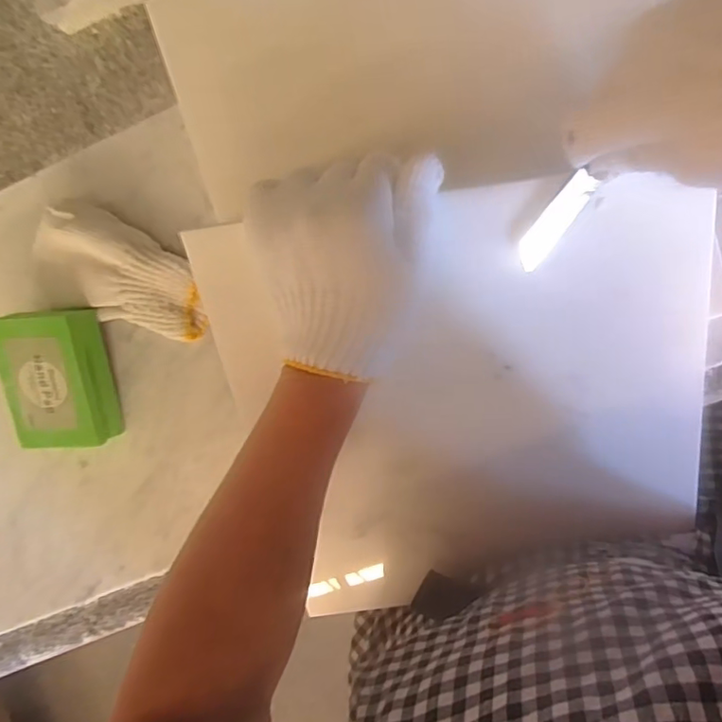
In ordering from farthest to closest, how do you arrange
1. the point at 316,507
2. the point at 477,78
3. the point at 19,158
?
the point at 19,158 > the point at 477,78 > the point at 316,507

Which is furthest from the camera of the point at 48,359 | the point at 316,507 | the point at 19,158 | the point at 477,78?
the point at 19,158

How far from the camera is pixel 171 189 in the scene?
410mm

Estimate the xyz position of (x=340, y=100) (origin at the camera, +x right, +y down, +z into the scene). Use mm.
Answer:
(-9, -174, 385)

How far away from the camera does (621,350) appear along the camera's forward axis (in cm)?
33.4

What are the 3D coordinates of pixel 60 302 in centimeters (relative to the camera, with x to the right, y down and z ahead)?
(-20.2, -3.9, 42.4)

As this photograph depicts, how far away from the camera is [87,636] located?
18.82 inches

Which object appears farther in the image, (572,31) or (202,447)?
(202,447)

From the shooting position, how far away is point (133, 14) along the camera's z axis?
42.0 cm

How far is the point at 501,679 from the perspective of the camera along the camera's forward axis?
0.219 m

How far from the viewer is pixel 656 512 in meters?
0.366

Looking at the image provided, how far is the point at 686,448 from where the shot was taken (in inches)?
13.74

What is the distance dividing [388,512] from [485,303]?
0.569ft

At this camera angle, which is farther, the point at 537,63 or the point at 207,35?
the point at 207,35

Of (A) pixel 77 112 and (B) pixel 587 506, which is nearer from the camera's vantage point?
(B) pixel 587 506

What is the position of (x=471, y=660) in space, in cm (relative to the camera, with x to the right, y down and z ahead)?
(5.2, 13.5, 23.9)

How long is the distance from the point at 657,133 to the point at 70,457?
0.443 metres

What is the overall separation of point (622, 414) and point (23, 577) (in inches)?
18.53

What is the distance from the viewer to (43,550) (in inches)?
18.38

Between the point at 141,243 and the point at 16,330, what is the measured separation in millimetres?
95

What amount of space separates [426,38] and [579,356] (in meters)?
0.230

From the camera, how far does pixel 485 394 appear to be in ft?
1.159

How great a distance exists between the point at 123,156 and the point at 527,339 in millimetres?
306
